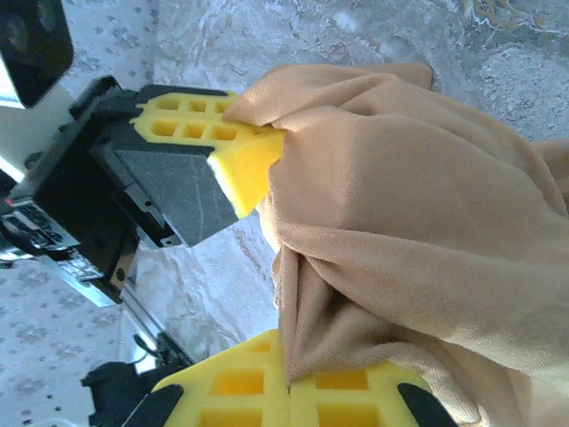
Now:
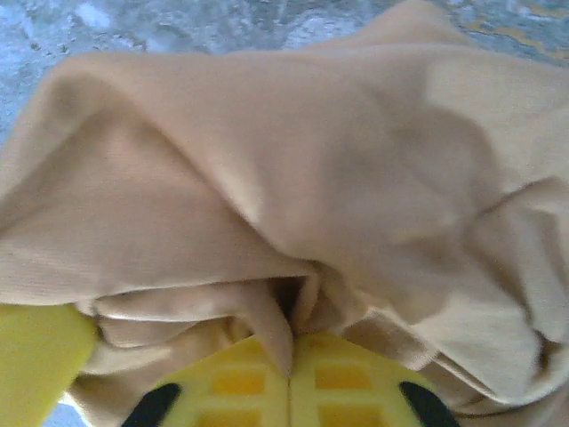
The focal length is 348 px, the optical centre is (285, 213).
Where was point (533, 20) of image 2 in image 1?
out of view
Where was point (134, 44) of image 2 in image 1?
[370, 44]
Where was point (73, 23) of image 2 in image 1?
[328, 24]
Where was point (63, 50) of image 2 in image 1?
[316, 40]
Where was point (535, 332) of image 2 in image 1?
out of view
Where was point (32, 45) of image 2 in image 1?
[294, 34]
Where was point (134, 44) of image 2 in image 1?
[370, 45]
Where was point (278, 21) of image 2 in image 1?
[484, 46]
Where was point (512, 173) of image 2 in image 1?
out of view
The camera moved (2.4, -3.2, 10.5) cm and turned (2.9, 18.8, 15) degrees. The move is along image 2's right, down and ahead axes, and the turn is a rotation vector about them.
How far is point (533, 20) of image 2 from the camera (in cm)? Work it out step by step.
Same point in image 1: out of view, so can't triangulate
Estimated depth ≈ 11.5 cm
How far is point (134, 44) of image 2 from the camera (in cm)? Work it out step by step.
Same point in image 1: (370, 44)
Lens distortion: small
Without the rotation = (370, 44) rotated by (-2.9, -18.8, -15) degrees = (212, 65)
Disparity in x = 212 − 134 = 78 px
Pixels from centre = 212 − 285 = -73 px
Depth = (focal length × move right − pixels from centre × move ahead) / disparity = (348 × 2.4 − (-73) × 10.5) / 78 = (835.2 − (-766.5)) / 78 = 1601.7 / 78 = 20.5 cm
